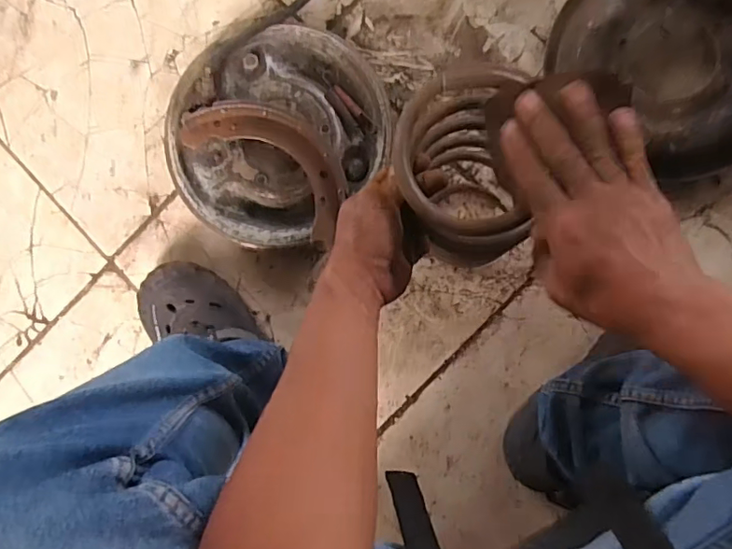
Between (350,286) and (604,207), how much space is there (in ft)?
0.576

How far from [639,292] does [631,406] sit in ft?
0.664

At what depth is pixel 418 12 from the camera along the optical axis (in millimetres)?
690

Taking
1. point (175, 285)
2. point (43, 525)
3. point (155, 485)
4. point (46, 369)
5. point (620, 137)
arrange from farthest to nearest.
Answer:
1. point (46, 369)
2. point (175, 285)
3. point (620, 137)
4. point (155, 485)
5. point (43, 525)

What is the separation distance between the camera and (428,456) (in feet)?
2.168

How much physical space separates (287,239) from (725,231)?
51.7cm

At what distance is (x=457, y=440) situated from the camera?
0.660 meters

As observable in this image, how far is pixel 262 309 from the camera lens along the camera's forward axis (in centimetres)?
70.8

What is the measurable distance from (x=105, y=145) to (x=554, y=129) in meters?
0.619

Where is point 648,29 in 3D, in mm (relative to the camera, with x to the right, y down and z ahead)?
(331, -287, 636)

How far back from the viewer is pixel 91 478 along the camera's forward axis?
0.288 metres

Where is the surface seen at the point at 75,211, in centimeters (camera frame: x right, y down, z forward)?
(-39.8, -8.6, 74.2)

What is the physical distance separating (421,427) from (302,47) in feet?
1.598

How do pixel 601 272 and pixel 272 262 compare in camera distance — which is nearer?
pixel 601 272

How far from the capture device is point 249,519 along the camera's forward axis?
279mm

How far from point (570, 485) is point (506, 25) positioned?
53.5 centimetres

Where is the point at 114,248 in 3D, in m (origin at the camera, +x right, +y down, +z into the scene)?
(-0.339, -0.035, 0.731)

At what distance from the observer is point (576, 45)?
2.077 feet

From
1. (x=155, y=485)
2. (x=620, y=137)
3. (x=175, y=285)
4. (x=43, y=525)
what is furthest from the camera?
(x=175, y=285)

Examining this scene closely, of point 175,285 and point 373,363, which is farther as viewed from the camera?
point 175,285

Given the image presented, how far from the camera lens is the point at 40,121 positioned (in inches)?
29.75

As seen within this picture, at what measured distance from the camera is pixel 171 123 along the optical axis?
659mm
